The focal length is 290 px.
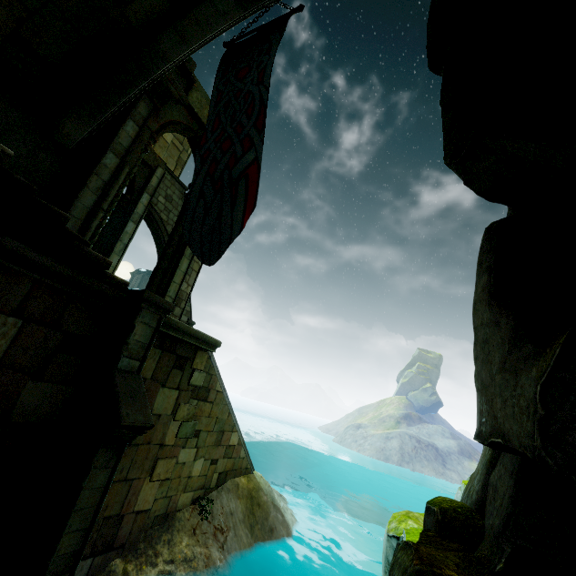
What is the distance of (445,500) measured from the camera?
274 centimetres

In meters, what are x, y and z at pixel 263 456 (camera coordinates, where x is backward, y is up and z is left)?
(-47.77, -27.66, 4.06)

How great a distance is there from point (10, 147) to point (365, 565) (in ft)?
52.1

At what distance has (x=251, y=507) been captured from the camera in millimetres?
9202

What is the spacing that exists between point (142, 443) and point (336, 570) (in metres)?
8.02

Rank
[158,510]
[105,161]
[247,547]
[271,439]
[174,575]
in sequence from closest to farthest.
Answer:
[174,575]
[158,510]
[105,161]
[247,547]
[271,439]

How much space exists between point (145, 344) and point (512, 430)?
572 centimetres

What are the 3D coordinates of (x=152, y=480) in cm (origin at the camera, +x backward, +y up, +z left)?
(-667, -440, 311)

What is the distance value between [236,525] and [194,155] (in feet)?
39.1

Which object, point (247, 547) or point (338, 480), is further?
point (338, 480)

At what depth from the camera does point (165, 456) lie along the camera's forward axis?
698cm

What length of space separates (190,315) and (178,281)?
634cm

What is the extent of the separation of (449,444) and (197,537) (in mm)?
50079

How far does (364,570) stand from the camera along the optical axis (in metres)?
9.95

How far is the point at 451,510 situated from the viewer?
2.52m

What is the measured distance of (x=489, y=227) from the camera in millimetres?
2114

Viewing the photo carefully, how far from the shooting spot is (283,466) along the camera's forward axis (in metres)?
45.0

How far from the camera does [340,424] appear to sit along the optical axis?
72.2 meters

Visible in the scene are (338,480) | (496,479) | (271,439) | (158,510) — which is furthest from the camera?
(271,439)

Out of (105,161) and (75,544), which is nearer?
(75,544)

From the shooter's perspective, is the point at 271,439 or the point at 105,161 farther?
the point at 271,439

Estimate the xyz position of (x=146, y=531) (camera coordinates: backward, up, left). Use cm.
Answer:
(-674, -565, 327)

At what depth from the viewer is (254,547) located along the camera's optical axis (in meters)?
8.38
